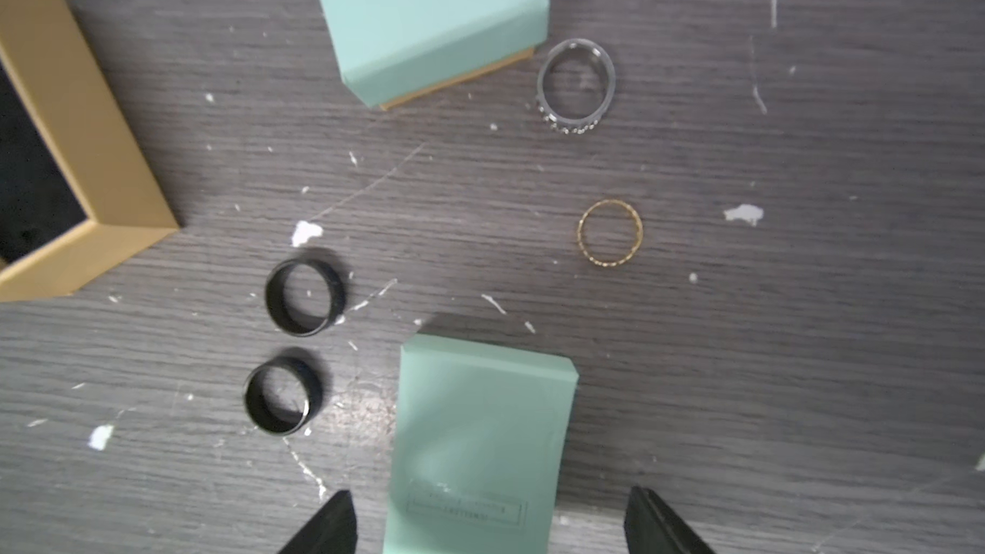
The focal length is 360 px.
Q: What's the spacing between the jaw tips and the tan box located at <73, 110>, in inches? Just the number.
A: 6.3
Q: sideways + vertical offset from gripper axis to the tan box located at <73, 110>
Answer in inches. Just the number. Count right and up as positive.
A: -4.9, 3.4
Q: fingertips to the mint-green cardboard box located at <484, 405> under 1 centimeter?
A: no
